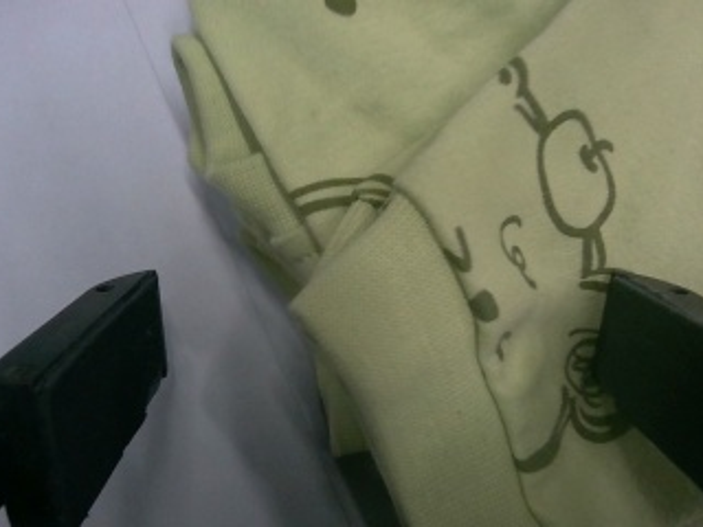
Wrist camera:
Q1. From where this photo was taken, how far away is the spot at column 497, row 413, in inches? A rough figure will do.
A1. 3

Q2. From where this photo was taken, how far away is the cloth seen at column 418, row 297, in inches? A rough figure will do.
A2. 3

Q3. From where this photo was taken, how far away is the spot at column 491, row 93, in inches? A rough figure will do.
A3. 3

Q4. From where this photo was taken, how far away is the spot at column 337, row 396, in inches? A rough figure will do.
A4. 4

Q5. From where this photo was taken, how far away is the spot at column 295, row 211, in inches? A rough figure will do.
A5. 3

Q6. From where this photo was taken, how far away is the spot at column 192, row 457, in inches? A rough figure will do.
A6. 4

